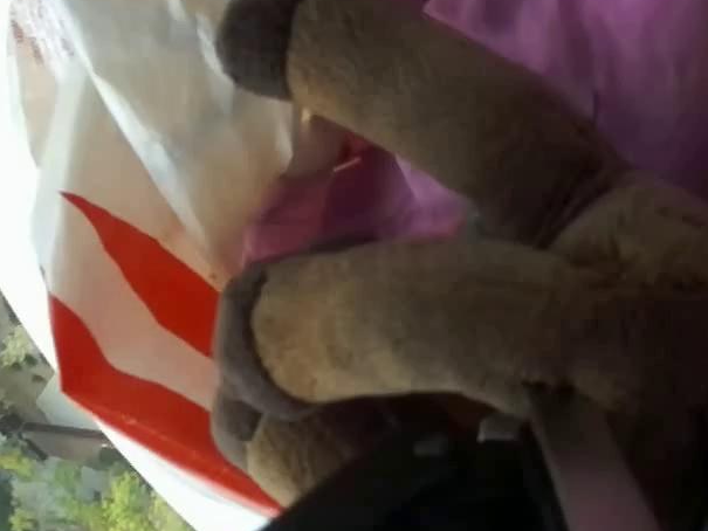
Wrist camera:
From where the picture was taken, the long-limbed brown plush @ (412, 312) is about 0.117 meters away.
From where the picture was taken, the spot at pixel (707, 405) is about 0.116 meters away.
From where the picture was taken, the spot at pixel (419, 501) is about 0.107 meters away.
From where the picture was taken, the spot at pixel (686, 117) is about 0.143 meters away.
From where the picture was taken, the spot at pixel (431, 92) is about 0.137 meters away.
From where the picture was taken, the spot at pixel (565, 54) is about 0.155 meters away.
